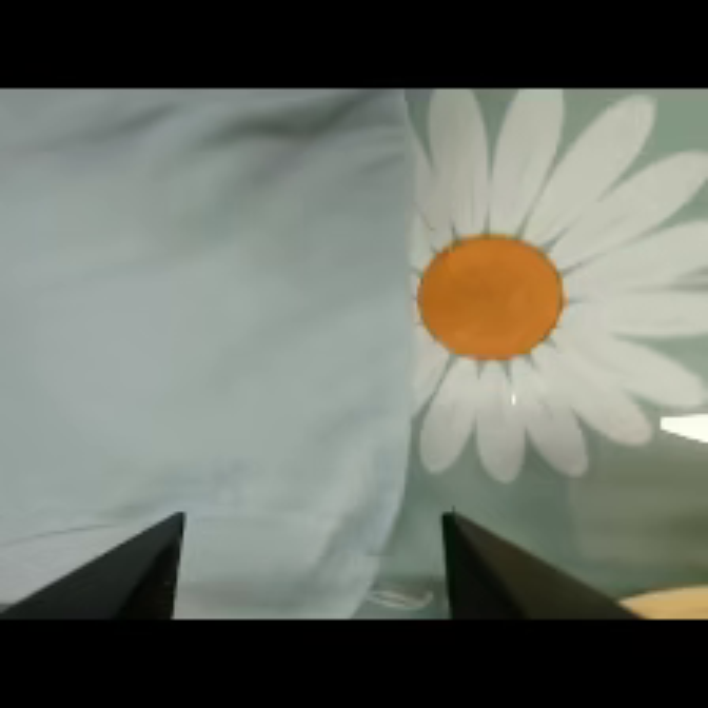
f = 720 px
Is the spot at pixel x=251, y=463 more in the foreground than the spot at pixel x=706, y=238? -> No
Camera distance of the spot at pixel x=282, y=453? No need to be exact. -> Around 238 millimeters
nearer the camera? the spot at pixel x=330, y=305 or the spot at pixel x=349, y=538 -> The spot at pixel x=330, y=305
